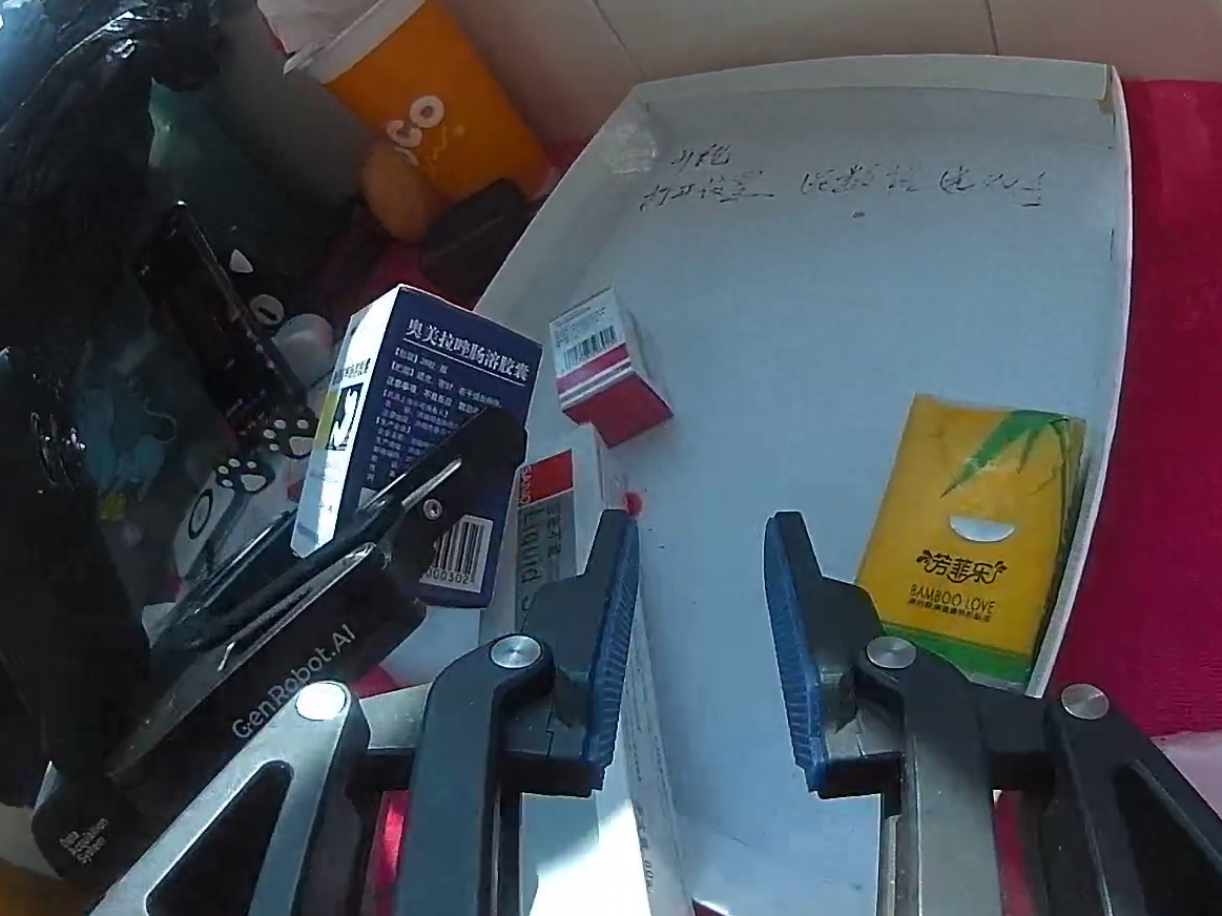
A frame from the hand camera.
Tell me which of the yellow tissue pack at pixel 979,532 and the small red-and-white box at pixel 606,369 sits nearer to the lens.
Should be the yellow tissue pack.

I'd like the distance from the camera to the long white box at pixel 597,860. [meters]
0.146 m from the camera.

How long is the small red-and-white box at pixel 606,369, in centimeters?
Roughly 5.7 cm at its longest.

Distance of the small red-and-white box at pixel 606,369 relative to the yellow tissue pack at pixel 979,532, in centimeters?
14.1 cm

